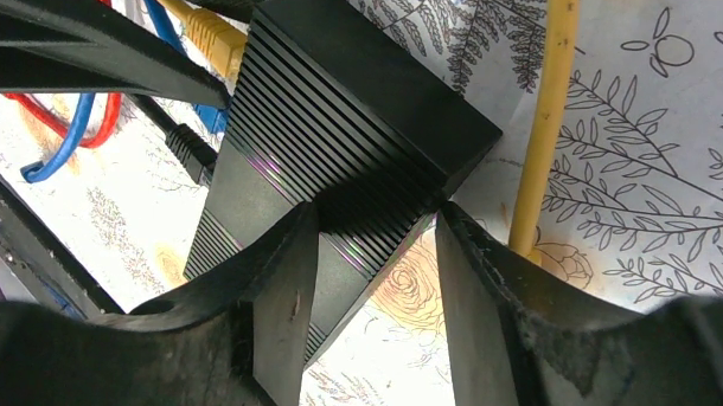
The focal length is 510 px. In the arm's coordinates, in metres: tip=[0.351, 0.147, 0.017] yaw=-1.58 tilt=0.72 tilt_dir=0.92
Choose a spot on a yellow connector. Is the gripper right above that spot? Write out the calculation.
Yellow connector: at (217, 37)
Where the gripper would land: (377, 211)
Offset right in the image ≈ -0.060 m
Offset up in the image ≈ 0.043 m
Image right, in the arm's axes = (cos(yaw), sin(yaw)) = (cos(-1.58), sin(-1.58)) = (-0.009, -1.000)
Image up, in the arm's axes = (-sin(yaw), cos(yaw)) = (1.000, -0.009)
Move = offset right × image right + offset up × image up = -0.060 × (-0.009, -1.000) + 0.043 × (1.000, -0.009) = (0.044, 0.060) m
New position = tip + move = (0.351, 0.147) + (0.044, 0.060) = (0.395, 0.207) m
Distance to move = √(0.044² + 0.060²) = 0.074 m
Lined up (within 0.02 m)? 0.074 ≥ 0.02, so no
